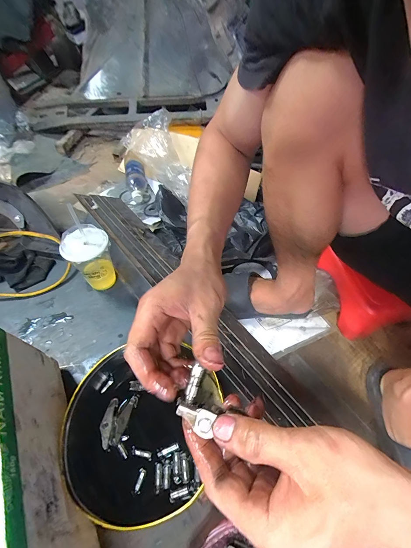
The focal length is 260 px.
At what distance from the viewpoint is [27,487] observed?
0.911 ft

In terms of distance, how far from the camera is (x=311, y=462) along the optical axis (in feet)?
0.48

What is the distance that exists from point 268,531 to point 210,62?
1251mm

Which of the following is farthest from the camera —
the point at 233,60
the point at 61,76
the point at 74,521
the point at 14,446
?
the point at 61,76

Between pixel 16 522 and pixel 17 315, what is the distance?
1.443 feet

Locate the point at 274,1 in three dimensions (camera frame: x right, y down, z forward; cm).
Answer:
(5.5, -21.7, 20.8)

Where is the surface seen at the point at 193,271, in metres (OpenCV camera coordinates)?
(-0.012, -0.003, 0.247)

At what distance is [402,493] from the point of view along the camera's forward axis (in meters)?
0.14

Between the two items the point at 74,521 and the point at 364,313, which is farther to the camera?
the point at 364,313

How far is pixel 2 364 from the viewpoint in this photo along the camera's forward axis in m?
0.33

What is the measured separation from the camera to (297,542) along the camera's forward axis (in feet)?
0.45

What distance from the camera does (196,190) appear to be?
34.4 centimetres

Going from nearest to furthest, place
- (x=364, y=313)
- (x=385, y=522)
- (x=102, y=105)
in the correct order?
(x=385, y=522), (x=364, y=313), (x=102, y=105)

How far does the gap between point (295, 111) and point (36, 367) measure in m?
0.49

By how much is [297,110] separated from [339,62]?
41 millimetres

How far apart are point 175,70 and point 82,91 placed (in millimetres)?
417

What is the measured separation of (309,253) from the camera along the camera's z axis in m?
0.38

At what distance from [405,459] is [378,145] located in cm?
44.2

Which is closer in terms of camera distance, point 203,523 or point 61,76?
point 203,523

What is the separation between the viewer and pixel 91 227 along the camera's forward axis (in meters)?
0.55

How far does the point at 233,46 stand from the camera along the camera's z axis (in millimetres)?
944

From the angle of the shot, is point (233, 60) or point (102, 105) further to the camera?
point (102, 105)

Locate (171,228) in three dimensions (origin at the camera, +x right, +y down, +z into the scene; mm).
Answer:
(-86, -115, 667)
